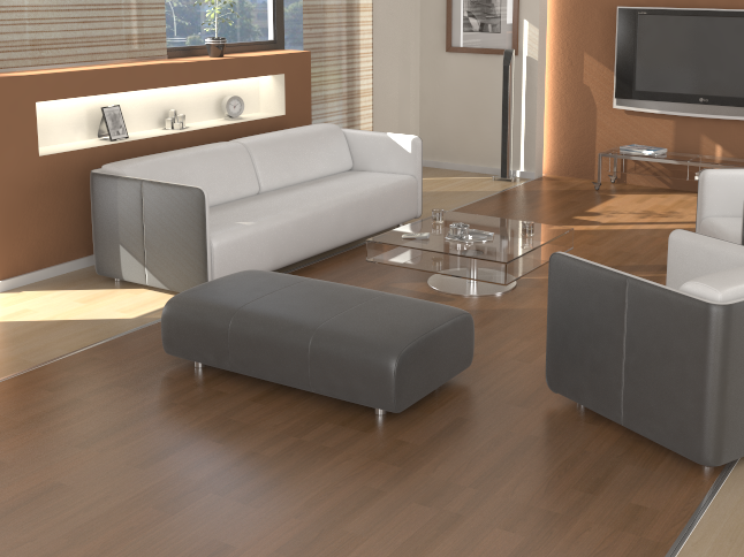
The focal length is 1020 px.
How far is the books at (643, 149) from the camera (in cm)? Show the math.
Opposite edges: (619, 147), (667, 153)
Real size ≈ 40.4 cm
Size in the image = √((667 - 619)² + (153 - 147)²) = 48 px
Distance = focal length · real size / size in the image = 1020 · 40.4 / 48 = 858.5 cm
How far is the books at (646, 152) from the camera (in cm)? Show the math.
Opposite edges: (620, 152), (667, 152)
Real size ≈ 39.7 cm
Size in the image = 667 - 620 = 47 px
Distance = focal length · real size / size in the image = 1020 · 39.7 / 47 = 861.6 cm
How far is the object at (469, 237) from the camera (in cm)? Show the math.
Opposite edges: (446, 234), (493, 239)
Real size ≈ 27.1 cm
Size in the image = √((493 - 446)² + (239 - 234)²) = 47 px
Distance = focal length · real size / size in the image = 1020 · 27.1 / 47 = 588.1 cm
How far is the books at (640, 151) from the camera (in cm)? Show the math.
Opposite edges: (620, 150), (667, 152)
Real size ≈ 40.2 cm
Size in the image = √((667 - 620)² + (152 - 150)²) = 47 px
Distance = focal length · real size / size in the image = 1020 · 40.2 / 47 = 872.4 cm
